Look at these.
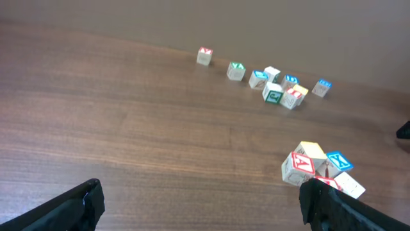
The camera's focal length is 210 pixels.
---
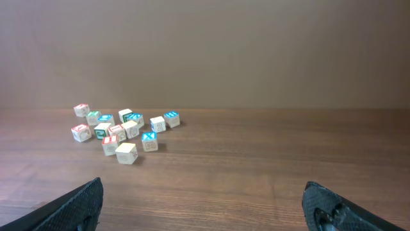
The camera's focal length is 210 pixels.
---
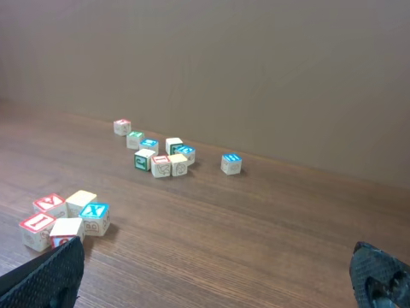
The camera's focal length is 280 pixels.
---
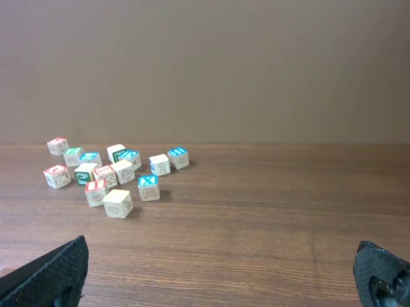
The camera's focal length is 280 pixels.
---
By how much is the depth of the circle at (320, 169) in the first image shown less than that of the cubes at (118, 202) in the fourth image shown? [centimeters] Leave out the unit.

10.4

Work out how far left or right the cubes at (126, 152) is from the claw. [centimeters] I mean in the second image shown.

left: 14.8

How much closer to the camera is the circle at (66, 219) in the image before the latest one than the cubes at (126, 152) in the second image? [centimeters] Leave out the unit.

6.4

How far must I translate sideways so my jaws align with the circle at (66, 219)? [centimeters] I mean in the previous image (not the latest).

left: 18.5

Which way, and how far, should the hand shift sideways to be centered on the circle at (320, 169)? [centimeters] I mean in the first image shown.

right: 16.2

